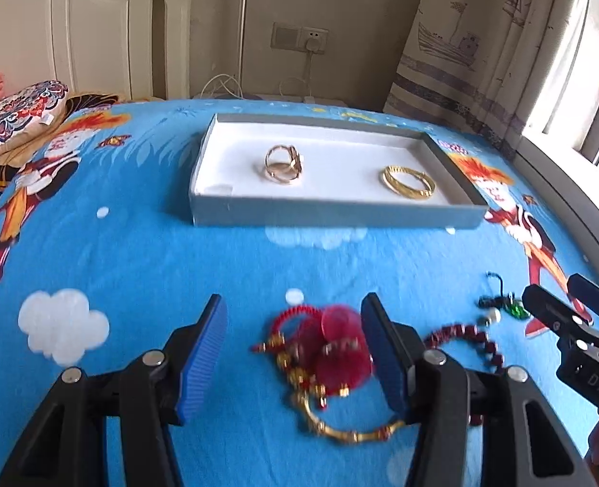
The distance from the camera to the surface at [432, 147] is 36.3 centimeters.
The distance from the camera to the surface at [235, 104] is 41.5 centimeters.
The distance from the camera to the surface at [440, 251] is 25.6 centimeters.
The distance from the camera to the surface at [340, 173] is 31.9 centimeters.
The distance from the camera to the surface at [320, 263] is 22.9 centimeters.
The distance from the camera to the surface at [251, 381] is 16.0 centimeters.
